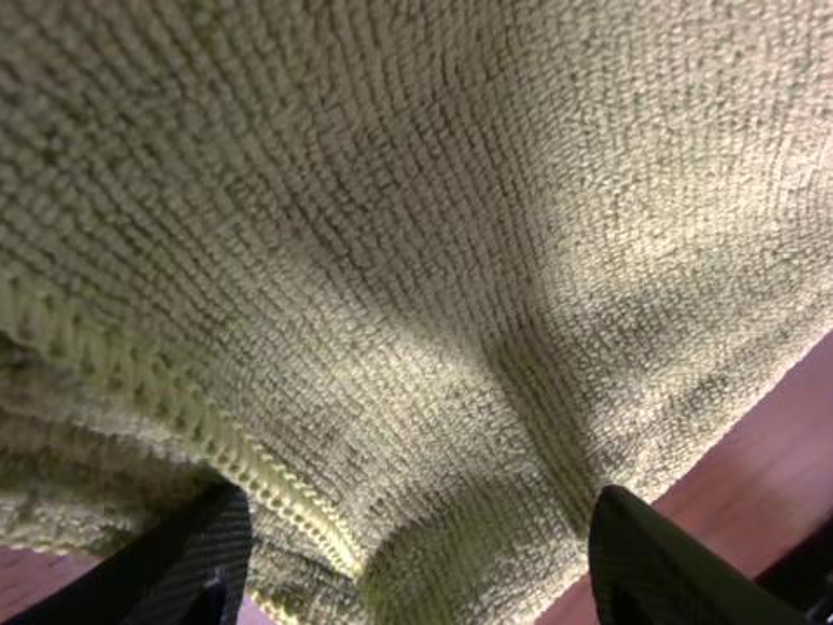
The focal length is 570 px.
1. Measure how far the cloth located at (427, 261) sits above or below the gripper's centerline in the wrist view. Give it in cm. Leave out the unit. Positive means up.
4.2
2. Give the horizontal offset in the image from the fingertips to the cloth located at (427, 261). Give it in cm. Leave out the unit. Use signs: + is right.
0.3
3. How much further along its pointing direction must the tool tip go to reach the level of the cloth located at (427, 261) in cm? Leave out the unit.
0.8
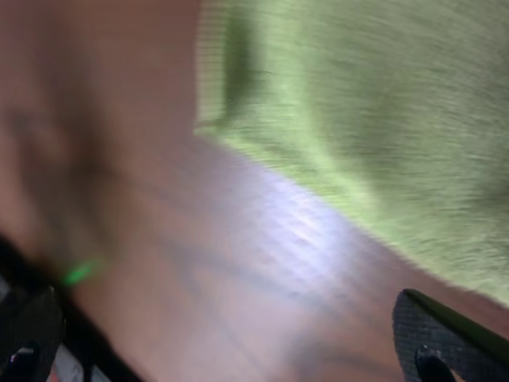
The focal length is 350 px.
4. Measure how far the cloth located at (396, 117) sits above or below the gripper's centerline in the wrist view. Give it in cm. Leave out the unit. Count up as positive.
4.4
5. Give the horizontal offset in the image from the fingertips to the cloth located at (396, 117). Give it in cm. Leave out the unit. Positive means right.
6.2
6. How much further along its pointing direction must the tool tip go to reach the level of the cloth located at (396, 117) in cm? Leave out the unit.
5.1
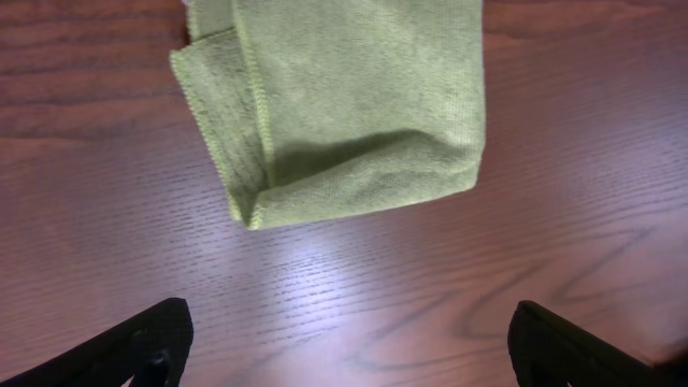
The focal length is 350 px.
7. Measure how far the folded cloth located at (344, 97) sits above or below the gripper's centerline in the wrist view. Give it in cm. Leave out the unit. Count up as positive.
3.6
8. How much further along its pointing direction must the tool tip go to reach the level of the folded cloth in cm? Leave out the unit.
12.3
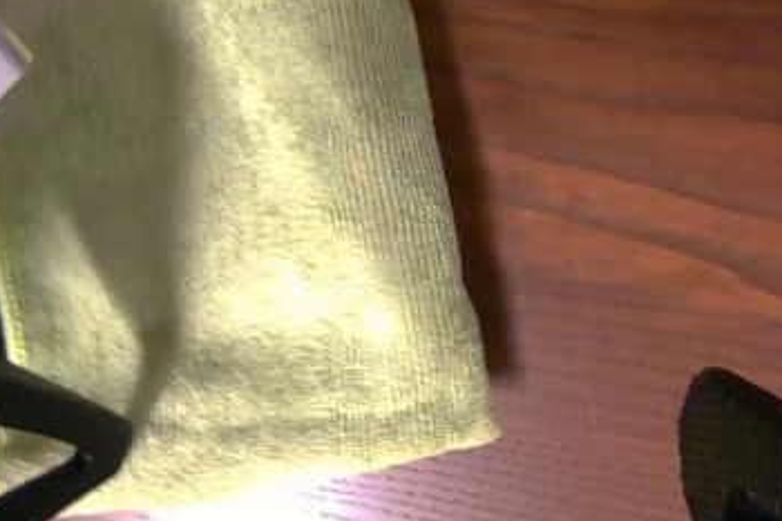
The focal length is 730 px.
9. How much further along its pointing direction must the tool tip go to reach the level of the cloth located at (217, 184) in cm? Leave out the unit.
11.2
